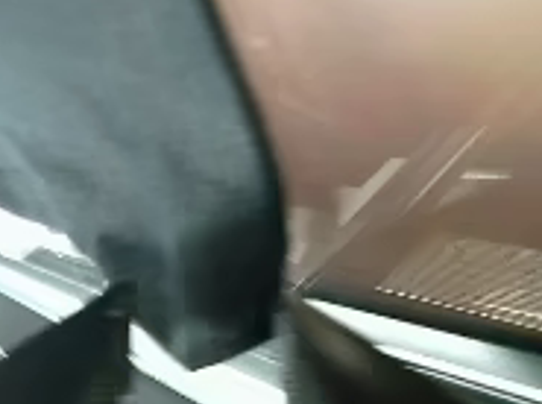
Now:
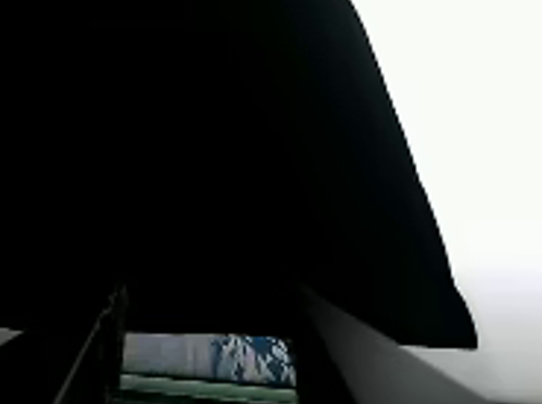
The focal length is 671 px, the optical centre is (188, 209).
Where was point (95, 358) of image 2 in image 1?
on the gripper
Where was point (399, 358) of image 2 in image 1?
on the gripper
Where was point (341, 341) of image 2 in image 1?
on the gripper
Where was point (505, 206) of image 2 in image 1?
out of view
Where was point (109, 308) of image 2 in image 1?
on the gripper
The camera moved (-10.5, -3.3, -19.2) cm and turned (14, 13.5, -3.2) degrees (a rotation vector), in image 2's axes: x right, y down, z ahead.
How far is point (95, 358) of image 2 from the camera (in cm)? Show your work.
Same point in image 1: it moves with the camera, so can't triangulate
Estimated depth: about 13.6 cm
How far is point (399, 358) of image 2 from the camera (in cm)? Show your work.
Same point in image 1: it moves with the camera, so can't triangulate
Estimated depth: about 12.1 cm
